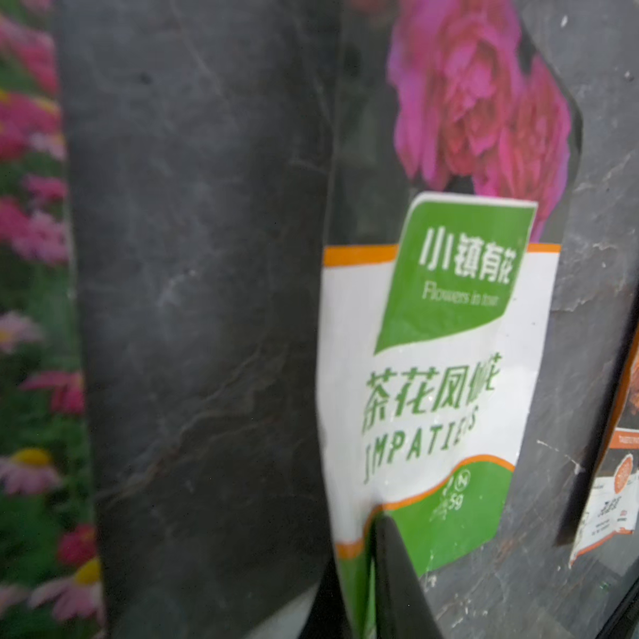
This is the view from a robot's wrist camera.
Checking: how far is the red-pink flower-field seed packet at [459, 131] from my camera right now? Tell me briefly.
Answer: Roughly 3 in.
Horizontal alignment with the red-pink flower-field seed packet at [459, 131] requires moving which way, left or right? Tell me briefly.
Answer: My answer: right.
